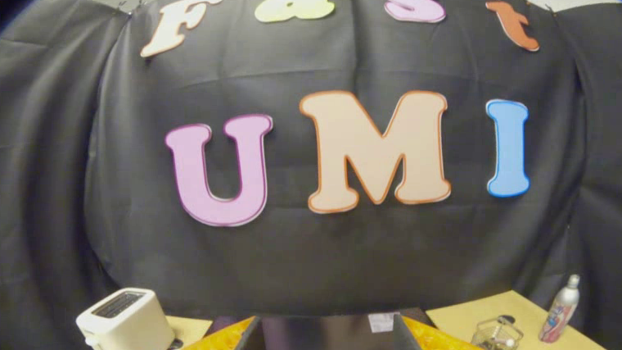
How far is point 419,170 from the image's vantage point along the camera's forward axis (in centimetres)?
60.2

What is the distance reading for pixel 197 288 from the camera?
0.62 meters

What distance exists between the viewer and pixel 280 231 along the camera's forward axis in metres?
0.61

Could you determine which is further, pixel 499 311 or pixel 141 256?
pixel 141 256

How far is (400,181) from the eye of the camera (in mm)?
606

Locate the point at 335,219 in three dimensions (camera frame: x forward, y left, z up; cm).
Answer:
(61.0, -5.7, -11.6)

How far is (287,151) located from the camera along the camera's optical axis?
24.09 inches

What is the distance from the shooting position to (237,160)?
2.026 feet

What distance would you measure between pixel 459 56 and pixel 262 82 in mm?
541

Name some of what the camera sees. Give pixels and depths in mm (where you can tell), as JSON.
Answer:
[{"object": "bottle", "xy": [560, 309]}, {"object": "white toaster", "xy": [125, 325], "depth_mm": 328}, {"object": "glass jar", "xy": [497, 336]}]

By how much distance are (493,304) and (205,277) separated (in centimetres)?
80.7

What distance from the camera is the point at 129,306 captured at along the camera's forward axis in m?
0.38

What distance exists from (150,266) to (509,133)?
3.628ft

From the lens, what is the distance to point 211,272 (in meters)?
0.62

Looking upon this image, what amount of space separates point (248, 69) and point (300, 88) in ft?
0.51

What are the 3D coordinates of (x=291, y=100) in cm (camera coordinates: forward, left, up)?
(61.5, 4.7, 20.4)
